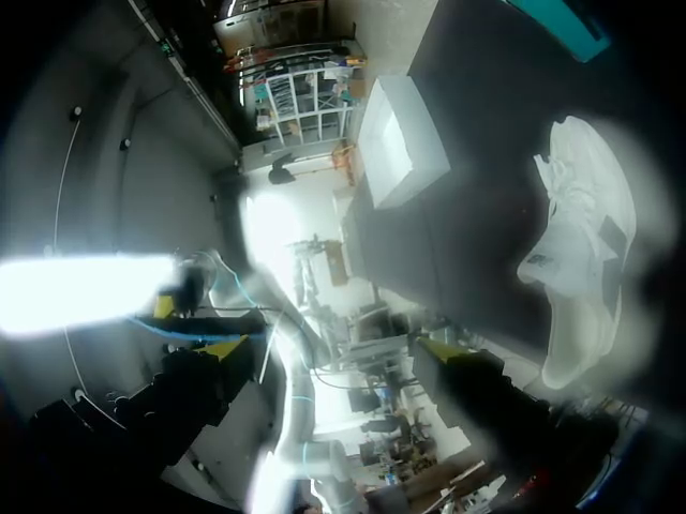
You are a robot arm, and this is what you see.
Compared with pixel (248, 110), is pixel (400, 426) closer to the camera? (yes/no)
=> Yes
Compared with pixel (248, 186), is pixel (414, 434) closer to the camera? (yes/no)
=> Yes
Compared with pixel (212, 132), is pixel (437, 265) closer to the camera? (yes/no)
=> Yes
Is the gap between the camera and pixel (277, 154) smaller than 1.9 m? (yes/no)
=> No
I want to know how far pixel (248, 186) is from pixel (437, 265). Use a full sentence.
=> The distance of pixel (248, 186) from pixel (437, 265) is about 5.00 m.
